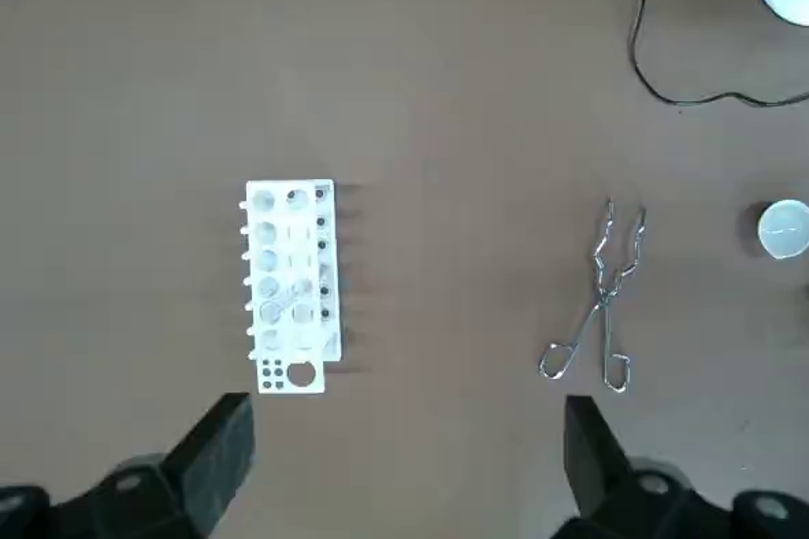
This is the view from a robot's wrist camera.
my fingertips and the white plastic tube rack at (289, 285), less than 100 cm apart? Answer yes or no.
Yes.
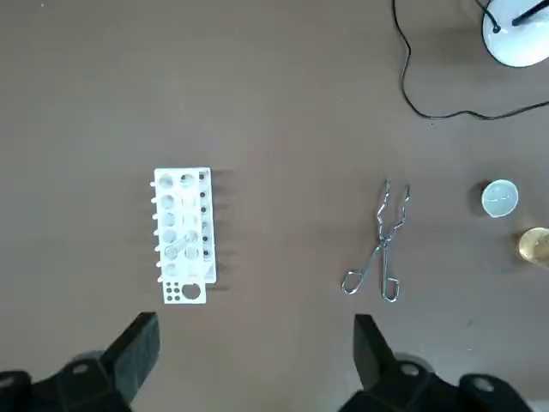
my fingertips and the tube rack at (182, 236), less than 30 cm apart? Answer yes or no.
No.
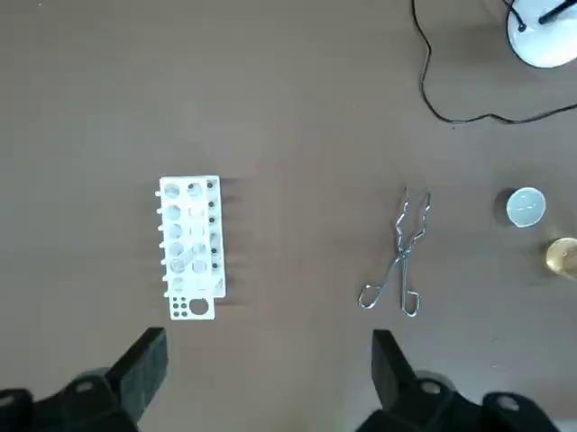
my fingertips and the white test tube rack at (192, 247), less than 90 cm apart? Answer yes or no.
Yes.
